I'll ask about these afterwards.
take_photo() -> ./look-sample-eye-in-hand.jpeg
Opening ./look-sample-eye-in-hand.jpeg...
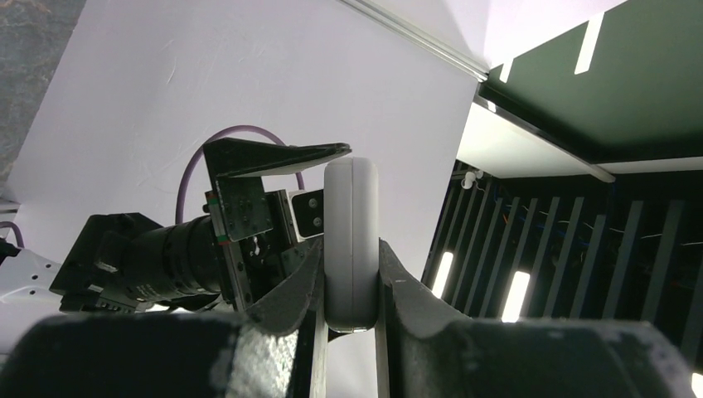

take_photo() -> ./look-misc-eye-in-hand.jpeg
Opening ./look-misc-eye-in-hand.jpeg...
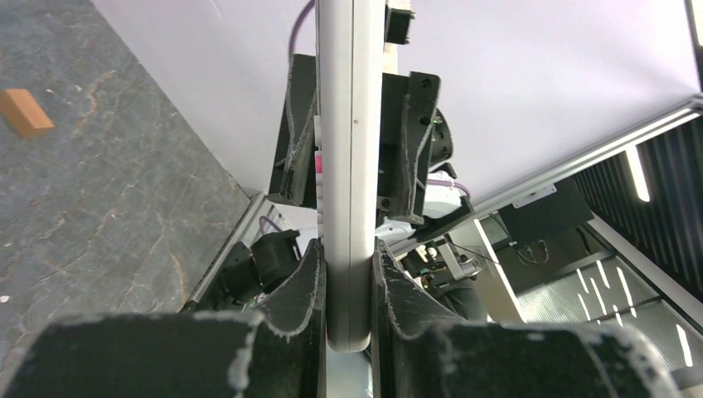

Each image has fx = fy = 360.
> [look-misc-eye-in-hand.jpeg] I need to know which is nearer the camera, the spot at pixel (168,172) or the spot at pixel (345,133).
The spot at pixel (345,133).
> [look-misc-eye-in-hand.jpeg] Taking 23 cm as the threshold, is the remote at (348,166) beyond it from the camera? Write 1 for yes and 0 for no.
0
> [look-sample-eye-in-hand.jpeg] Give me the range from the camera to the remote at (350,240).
10.1 cm.
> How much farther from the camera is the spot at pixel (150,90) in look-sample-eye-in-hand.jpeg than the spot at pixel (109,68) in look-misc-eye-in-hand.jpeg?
18.6 cm.
